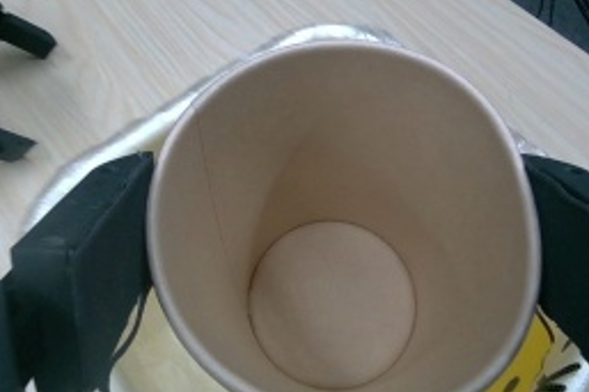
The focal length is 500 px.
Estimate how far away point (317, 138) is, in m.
0.124
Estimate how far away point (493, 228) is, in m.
0.095
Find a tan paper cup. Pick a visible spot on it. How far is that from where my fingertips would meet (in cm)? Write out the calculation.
Where the fingertips would meet: at (327, 177), depth ≈ 11.2 cm
Tan paper cup: at (342, 228), depth ≈ 16.2 cm
Forward = object depth − fingertip depth = 16.2 − 11.2 = 5.0 cm
Right of the fingertips ≈ 0.9 cm
Down from the fingertips ≈ 1.9 cm
Distance = √(forward² + right² + down²) = √(5.0² + 0.9² + 1.9²) = 5.4 cm
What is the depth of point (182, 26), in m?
0.420
